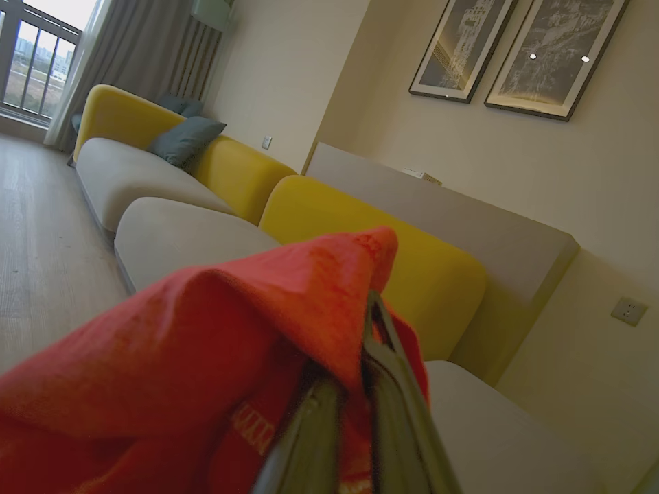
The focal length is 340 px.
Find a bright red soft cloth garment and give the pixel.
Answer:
(190,356)

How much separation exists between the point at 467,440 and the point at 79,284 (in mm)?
1322

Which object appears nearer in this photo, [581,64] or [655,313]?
[655,313]

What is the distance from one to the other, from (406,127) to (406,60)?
1.418 ft

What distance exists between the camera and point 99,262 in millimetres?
1439

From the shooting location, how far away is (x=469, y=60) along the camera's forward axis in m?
1.693

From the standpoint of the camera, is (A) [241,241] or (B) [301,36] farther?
(B) [301,36]

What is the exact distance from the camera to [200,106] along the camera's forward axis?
9.334 ft

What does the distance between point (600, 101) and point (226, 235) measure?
1559mm

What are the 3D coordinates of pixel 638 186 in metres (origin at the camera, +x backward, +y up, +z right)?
(-1.135, 0.223, 1.131)

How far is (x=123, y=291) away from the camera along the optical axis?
1.309 metres

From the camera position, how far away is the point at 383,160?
6.539 feet

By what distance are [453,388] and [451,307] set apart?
0.226 meters

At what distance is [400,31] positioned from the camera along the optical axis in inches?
80.49

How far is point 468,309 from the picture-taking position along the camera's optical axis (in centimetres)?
98.6

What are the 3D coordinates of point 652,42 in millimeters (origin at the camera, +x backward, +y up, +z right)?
(-1157, 786, 1235)

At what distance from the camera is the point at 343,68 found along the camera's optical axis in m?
1.922

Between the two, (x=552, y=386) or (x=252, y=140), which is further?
(x=252, y=140)
